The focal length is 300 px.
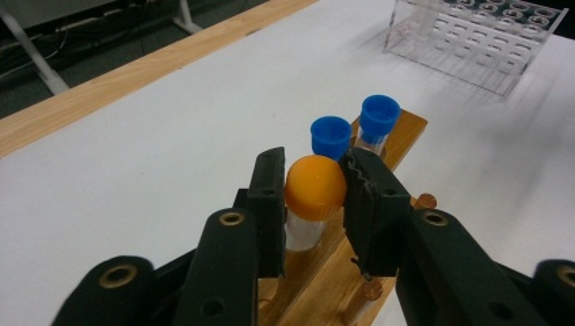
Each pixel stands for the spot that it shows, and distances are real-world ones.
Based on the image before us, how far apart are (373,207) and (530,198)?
24.6 cm

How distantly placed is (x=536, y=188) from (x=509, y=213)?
4.2 cm

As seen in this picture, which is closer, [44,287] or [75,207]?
[44,287]

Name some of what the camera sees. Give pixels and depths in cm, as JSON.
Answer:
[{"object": "orange-capped tube", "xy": [312, 194], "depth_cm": 8.5}]

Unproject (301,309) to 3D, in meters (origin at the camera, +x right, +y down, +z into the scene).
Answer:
(0.008, 0.086, 0.173)

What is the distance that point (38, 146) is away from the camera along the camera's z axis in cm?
28.0

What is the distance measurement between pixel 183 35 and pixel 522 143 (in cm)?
172.1

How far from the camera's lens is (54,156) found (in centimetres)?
27.1

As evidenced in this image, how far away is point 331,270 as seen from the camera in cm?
18.8

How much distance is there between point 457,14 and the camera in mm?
314

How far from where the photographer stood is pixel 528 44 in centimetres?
28.5

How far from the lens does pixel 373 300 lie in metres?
0.126

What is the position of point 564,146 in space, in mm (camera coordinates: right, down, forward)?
(264, -17, 278)

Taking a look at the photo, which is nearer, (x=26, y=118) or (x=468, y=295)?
(x=468, y=295)

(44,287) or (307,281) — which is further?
(44,287)

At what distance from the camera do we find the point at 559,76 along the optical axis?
0.349 metres

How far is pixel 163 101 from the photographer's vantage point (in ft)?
1.059

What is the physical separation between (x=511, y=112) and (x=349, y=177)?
1.037 feet
